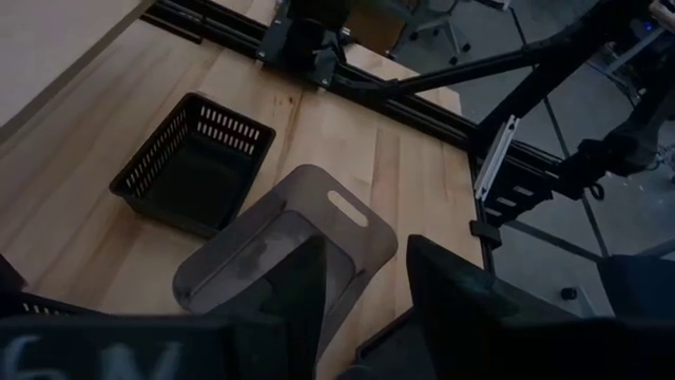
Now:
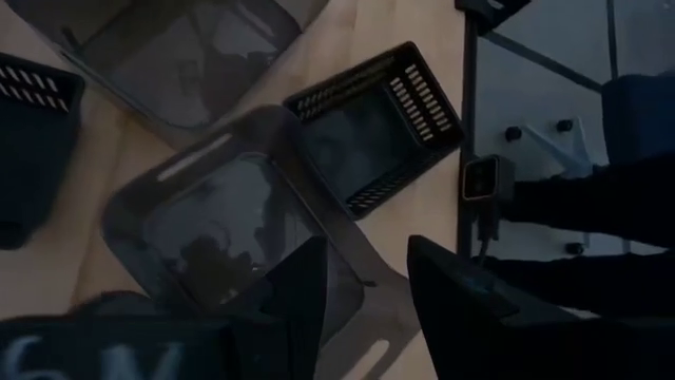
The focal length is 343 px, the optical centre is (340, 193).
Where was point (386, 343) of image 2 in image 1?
out of view
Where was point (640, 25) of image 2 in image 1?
[609, 200]
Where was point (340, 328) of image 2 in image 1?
out of view
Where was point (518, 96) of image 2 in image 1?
[518, 265]
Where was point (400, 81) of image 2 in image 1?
hidden
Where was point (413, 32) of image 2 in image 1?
hidden
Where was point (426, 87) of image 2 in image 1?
hidden
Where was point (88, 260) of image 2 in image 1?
out of view
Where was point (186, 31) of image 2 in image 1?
hidden
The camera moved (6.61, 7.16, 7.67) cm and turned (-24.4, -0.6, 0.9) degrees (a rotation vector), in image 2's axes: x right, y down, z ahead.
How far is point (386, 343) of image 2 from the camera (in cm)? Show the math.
Match in image 1: out of view, so can't triangulate
Depth ≈ 32.5 cm
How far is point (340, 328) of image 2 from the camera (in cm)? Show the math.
Match in image 1: out of view, so can't triangulate
Depth ≈ 30.9 cm
